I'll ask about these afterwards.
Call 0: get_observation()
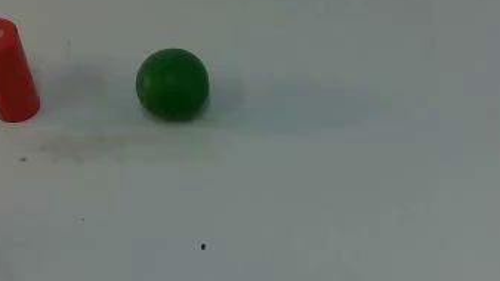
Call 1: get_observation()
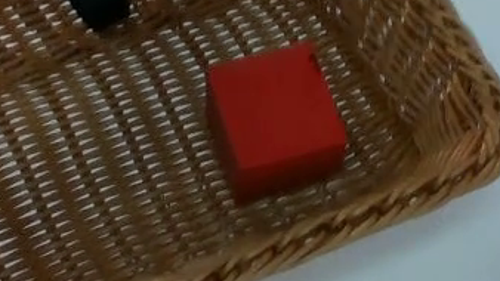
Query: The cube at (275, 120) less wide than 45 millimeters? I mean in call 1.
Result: No.
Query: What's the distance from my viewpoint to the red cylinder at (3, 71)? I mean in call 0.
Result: 533 millimeters.
